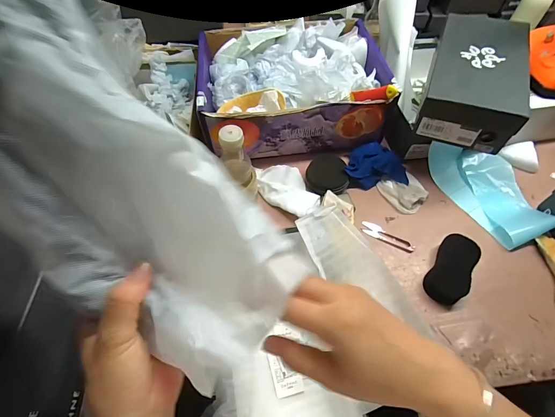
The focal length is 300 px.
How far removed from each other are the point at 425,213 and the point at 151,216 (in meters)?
0.560

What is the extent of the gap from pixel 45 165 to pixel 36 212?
3.2 centimetres

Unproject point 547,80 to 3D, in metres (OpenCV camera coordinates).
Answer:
(0.555, -0.263, 0.620)

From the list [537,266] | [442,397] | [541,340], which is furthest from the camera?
[537,266]

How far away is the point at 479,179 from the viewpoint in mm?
647

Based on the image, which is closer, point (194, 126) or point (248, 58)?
point (194, 126)

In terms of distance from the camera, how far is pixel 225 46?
729mm

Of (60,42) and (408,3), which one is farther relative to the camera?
(408,3)

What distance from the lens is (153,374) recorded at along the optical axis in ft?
0.705

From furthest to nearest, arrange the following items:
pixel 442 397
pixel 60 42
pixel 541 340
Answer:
pixel 541 340 > pixel 442 397 > pixel 60 42

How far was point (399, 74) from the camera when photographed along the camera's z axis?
0.661 metres

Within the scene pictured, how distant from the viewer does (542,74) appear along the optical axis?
24.47 inches

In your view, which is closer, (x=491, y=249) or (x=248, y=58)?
(x=491, y=249)

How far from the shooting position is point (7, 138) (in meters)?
0.177

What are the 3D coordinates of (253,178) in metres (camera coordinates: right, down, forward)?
(-0.047, -0.058, 0.575)

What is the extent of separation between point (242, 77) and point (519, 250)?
662 mm

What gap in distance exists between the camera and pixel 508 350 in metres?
0.472

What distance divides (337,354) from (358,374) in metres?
0.019

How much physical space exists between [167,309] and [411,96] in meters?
0.781

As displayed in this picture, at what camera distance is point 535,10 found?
75.5 centimetres

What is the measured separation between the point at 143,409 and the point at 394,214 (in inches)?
21.40

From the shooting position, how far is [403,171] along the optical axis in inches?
25.56

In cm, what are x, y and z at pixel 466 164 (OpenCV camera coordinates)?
(41.8, -9.8, 66.8)
